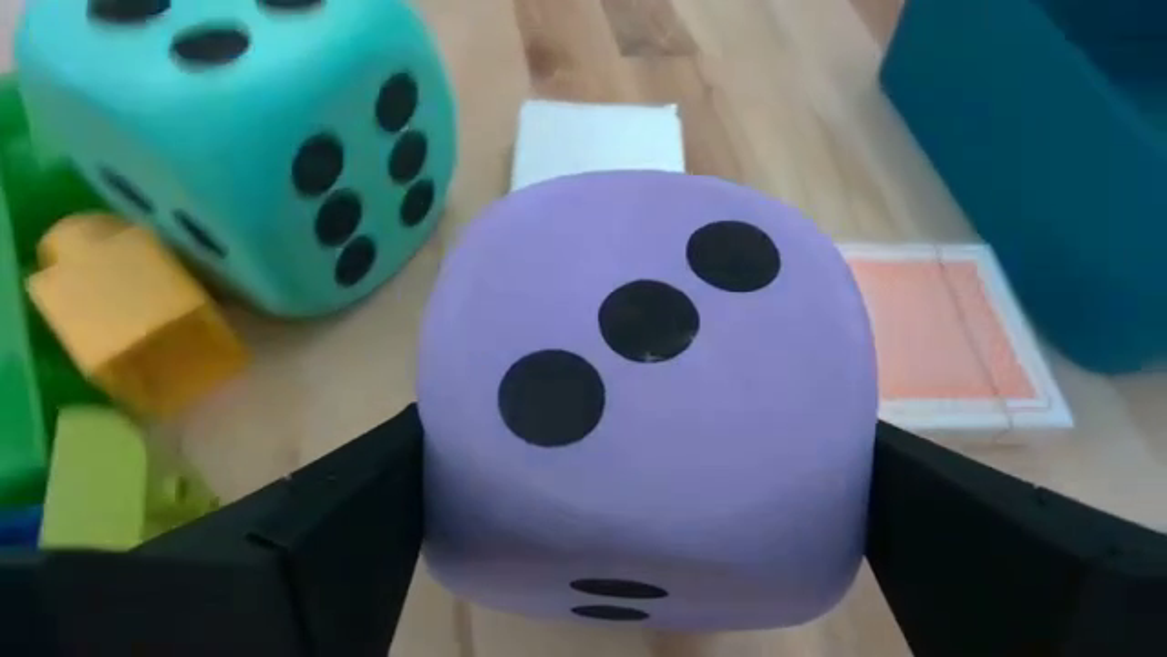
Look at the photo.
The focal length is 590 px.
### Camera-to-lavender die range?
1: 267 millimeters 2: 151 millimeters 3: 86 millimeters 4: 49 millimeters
3

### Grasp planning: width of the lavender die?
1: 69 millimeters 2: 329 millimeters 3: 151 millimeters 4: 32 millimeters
1

